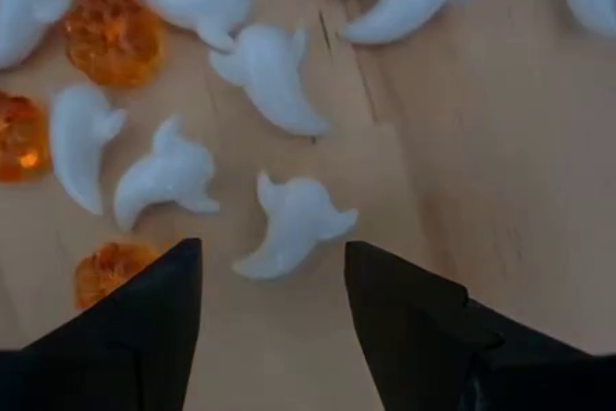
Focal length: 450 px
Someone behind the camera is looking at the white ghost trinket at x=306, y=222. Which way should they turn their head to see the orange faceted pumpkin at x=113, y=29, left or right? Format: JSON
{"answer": "left"}

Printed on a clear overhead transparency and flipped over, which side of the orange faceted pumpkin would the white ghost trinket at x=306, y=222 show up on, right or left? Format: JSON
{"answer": "left"}

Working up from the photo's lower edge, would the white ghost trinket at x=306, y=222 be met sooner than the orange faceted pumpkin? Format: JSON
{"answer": "yes"}

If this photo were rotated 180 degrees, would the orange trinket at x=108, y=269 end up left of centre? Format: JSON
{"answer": "no"}

